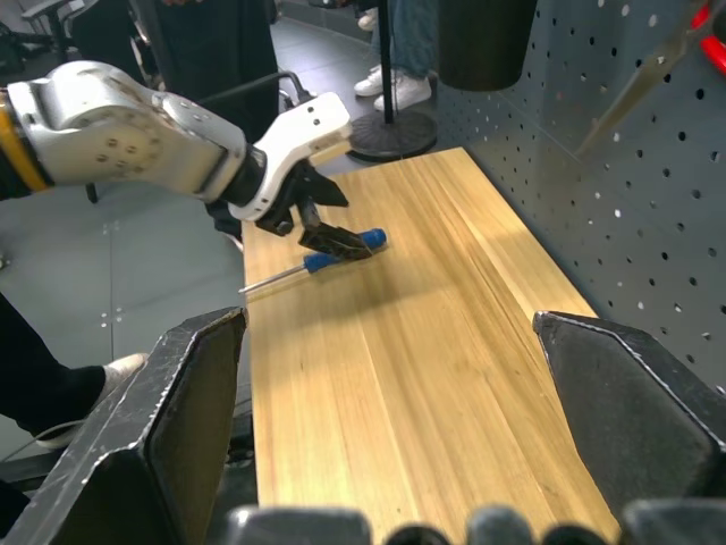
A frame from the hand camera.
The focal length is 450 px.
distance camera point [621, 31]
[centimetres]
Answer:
28.3 centimetres.
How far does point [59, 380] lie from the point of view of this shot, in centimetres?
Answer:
96.8 centimetres.
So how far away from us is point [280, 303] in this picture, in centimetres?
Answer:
41.0 centimetres.
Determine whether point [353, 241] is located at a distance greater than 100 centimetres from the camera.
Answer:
No.
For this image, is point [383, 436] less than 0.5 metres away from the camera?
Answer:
Yes.
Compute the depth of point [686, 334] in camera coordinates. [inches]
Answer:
11.4 inches.
